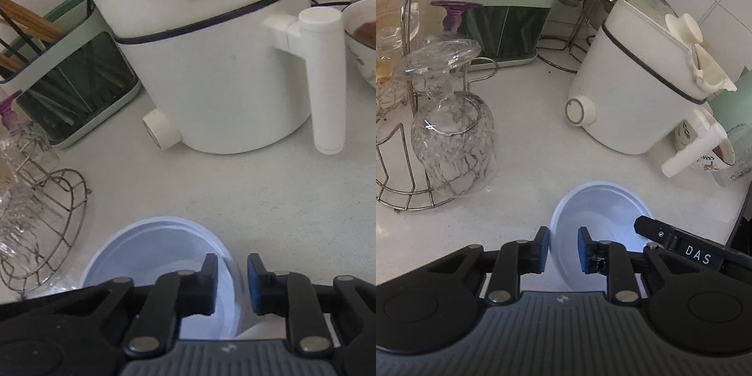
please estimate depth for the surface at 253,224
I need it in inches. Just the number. 8.4
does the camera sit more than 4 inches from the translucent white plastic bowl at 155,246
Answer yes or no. Yes
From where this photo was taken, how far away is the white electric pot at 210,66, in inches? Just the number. 7.2
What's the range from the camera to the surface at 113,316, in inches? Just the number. 2.8
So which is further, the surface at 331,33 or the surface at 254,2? surface at 254,2
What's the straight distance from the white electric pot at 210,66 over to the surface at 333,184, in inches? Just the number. 5.1
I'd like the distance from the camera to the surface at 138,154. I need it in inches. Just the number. 12.5
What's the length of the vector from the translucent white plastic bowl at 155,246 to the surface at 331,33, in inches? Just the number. 6.6
